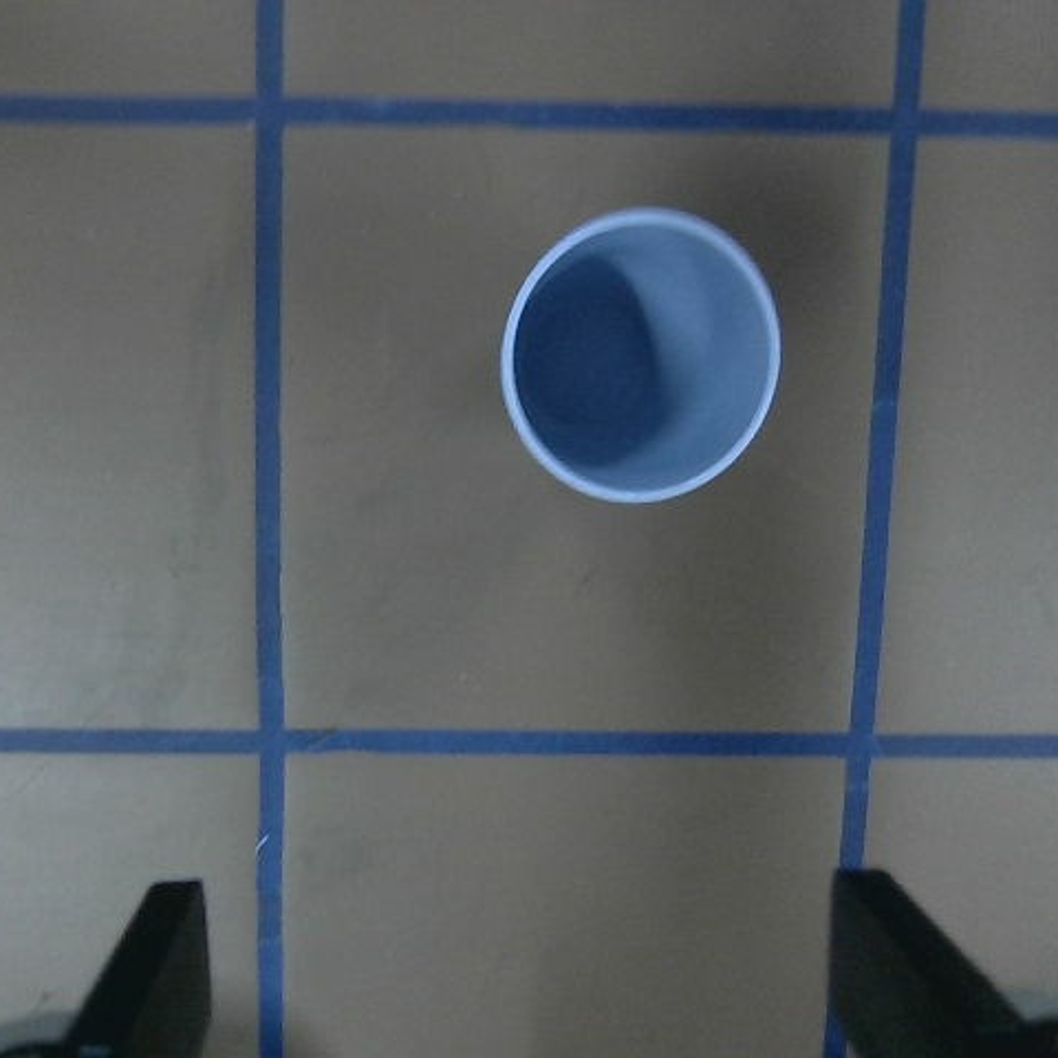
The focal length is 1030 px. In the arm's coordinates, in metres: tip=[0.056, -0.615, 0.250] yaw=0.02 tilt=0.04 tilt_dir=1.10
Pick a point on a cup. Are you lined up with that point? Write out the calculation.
Cup: at (640, 347)
Going straight down, the gripper lands at: (459, 626)
Offset right in the picture ~ 0.071 m
Offset up in the picture ~ 0.106 m
Picture right, in the arm's axes = (cos(yaw), sin(yaw)) = (cos(0.02), sin(0.02)) = (1.000, 0.020)
Picture up, in the arm's axes = (-sin(yaw), cos(yaw)) = (-0.020, 1.000)
Move = offset right * picture right + offset up * picture up = 0.071 * (1.000, 0.020) + 0.106 * (-0.020, 1.000) = (0.069, 0.107) m
Goal = tip + move = (0.056, -0.615) + (0.069, 0.107) = (0.125, -0.508) m
Distance to move = sqrt(0.069**2 + 0.107**2) = 0.127 m
Lined up (within 0.02 m)? 0.127 >= 0.02, so no
